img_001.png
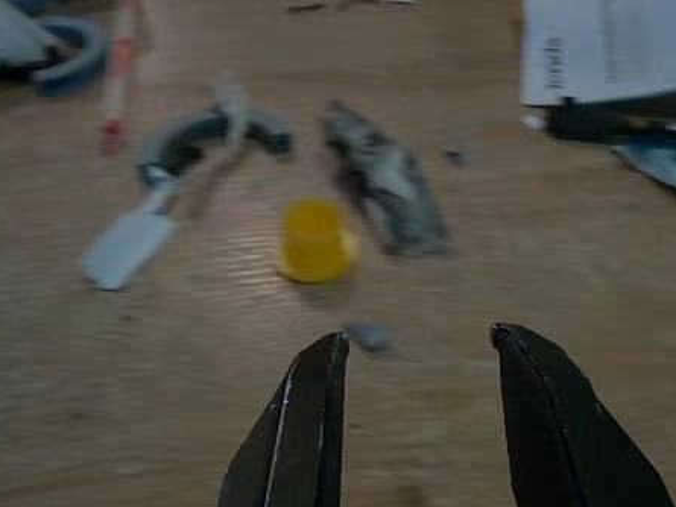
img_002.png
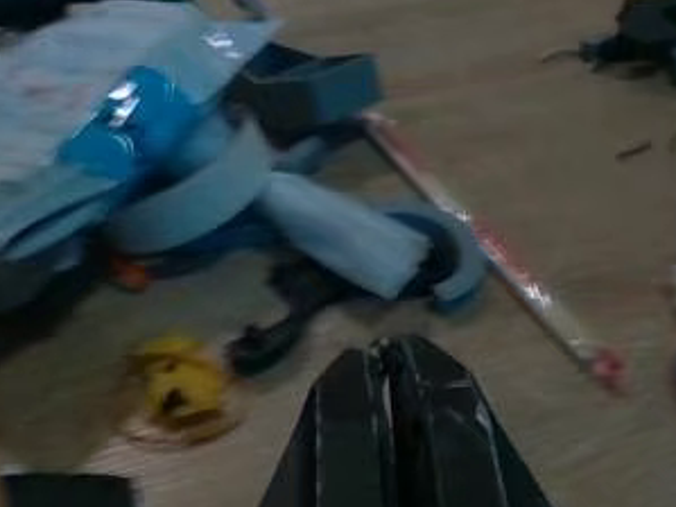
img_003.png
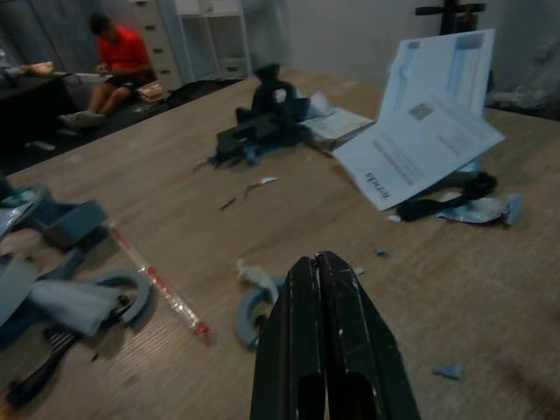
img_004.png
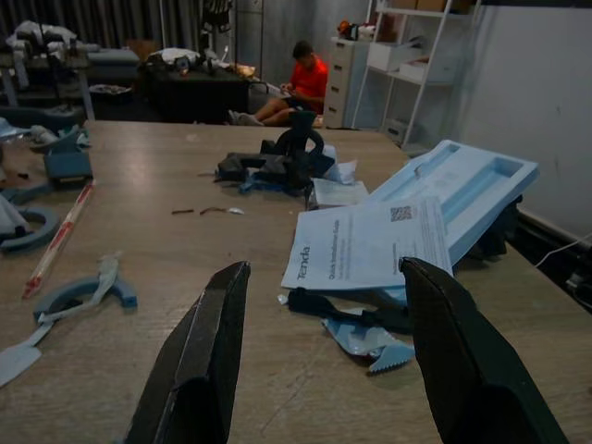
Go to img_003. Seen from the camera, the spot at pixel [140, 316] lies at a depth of twenty-eight centimetres.
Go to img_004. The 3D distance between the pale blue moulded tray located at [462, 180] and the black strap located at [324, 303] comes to eighteen centimetres.
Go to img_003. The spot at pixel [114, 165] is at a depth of fifty centimetres.
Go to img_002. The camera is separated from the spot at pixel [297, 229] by thirty-six centimetres.
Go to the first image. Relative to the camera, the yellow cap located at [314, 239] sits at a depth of twenty-one centimetres.
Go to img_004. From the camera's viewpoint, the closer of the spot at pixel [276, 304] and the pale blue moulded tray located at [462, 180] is the spot at pixel [276, 304].
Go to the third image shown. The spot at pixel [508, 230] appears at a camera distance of thirty centimetres.
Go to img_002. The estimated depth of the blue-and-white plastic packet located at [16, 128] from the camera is thirty-six centimetres.
